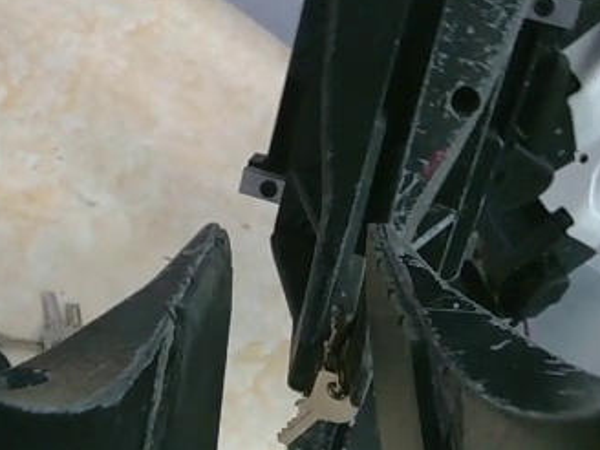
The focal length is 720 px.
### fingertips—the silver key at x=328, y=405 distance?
I estimate 1.5 in.

